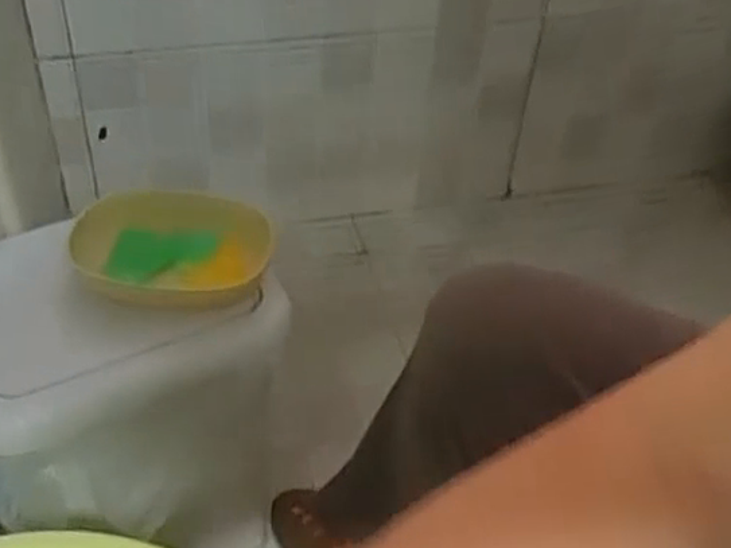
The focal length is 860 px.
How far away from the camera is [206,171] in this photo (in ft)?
3.91

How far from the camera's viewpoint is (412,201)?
135.9 cm

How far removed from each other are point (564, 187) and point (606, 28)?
0.26 m

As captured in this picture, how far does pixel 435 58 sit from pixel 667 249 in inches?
21.38

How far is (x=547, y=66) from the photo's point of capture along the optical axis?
3.975 feet

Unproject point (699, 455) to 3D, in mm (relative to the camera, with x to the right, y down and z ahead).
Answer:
(117, 64, 309)

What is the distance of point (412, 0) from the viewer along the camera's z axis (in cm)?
108.4

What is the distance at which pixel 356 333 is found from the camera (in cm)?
106.0

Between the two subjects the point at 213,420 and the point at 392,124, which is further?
the point at 392,124

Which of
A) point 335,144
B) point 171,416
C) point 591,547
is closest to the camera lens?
point 591,547

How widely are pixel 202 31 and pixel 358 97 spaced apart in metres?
0.26

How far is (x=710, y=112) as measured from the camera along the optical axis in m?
1.34

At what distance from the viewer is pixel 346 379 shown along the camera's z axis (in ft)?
3.35

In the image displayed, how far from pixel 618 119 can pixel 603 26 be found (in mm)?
171

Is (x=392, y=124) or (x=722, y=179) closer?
(x=392, y=124)

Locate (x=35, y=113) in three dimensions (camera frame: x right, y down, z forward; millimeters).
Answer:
(-401, -195, 1032)

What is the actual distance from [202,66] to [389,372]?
0.45 meters

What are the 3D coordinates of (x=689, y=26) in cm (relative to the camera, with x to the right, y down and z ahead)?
(46.5, -35.5, 124.4)

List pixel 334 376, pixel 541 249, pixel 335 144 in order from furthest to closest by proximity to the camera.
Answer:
pixel 541 249 > pixel 335 144 > pixel 334 376

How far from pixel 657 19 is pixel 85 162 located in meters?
0.81

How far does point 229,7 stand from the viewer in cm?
103.7

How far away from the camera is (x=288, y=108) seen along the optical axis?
1171 mm

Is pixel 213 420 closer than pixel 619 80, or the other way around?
pixel 213 420
